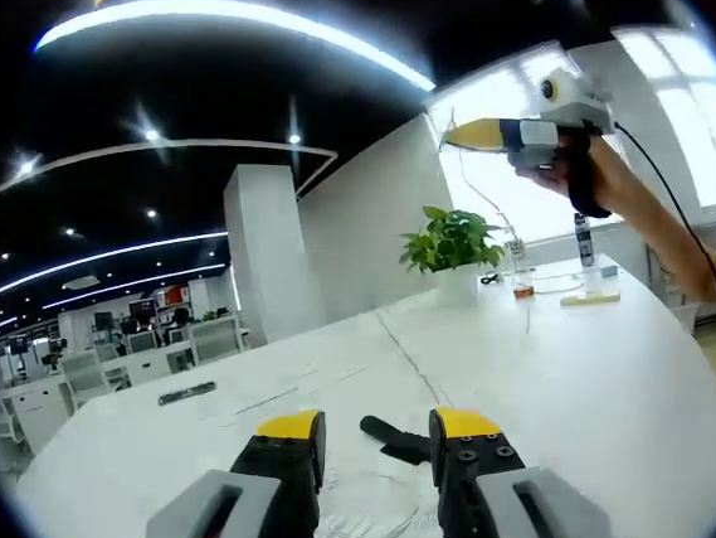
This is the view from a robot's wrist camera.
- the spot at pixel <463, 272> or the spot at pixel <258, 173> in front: the spot at pixel <463, 272>
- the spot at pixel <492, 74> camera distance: 178 centimeters
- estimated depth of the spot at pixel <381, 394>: 31 centimeters
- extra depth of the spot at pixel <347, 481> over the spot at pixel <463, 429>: 7 centimeters
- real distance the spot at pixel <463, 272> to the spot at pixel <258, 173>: 268 centimeters
